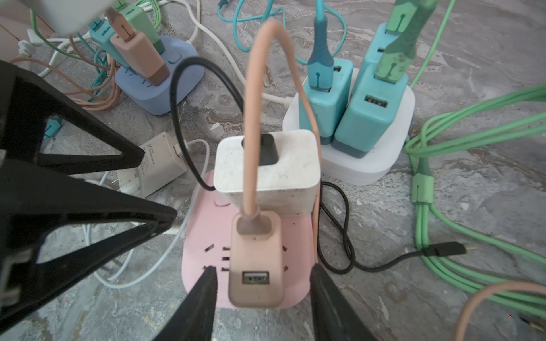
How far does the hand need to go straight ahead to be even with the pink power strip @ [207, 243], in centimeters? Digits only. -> 4.3
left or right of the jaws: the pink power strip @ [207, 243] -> left
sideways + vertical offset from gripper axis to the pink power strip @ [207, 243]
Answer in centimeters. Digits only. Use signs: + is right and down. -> (-3.7, 2.6)
